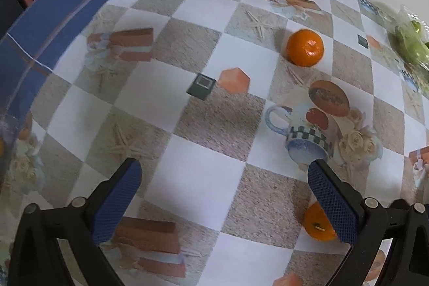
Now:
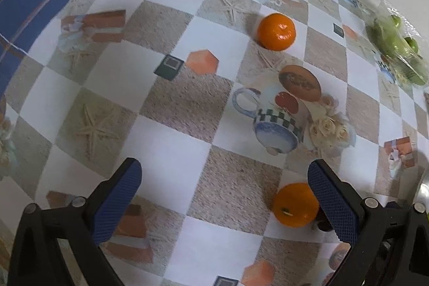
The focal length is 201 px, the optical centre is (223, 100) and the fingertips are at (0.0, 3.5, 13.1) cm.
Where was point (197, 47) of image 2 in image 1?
[228, 65]
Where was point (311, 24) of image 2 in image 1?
[336, 37]
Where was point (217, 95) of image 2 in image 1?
[250, 114]
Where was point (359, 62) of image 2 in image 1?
[384, 73]
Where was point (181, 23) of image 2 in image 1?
[210, 41]
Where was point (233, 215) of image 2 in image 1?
[266, 231]
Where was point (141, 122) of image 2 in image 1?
[175, 142]
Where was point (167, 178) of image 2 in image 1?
[202, 196]
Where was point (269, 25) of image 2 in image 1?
[298, 41]
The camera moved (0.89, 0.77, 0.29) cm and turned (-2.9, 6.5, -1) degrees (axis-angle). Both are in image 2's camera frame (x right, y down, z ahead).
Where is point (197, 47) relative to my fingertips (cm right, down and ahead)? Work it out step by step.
Match in image 1: (228, 65)
Lens distortion: small
Corrected for the turn = (228, 65) rotated by (2.9, -6.5, 1) degrees = (206, 54)
Disparity in x = 206 - 197 = 9 px, too small to triangulate
Estimated depth ≈ 19.3 cm
Right of the camera ≈ -2.5 cm
Down from the camera ≈ -5.3 cm
From the fingertips = (right, down, depth) - fingertips = (-2.5, -5.3, 19.3) - (0.0, 3.5, 13.1) = (-2.5, -8.8, 6.2) cm
Between the fingers? no
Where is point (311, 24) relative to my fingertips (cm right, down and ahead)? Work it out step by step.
Match in image 1: (336, 37)
Lens distortion: too large to triangulate
Estimated depth ≈ 24.2 cm
Right of the camera ≈ 12.0 cm
Down from the camera ≈ -10.3 cm
From the fingertips = (right, down, depth) - fingertips = (12.0, -10.3, 24.2) - (0.0, 3.5, 13.1) = (12.0, -13.8, 11.1) cm
Between the fingers? no
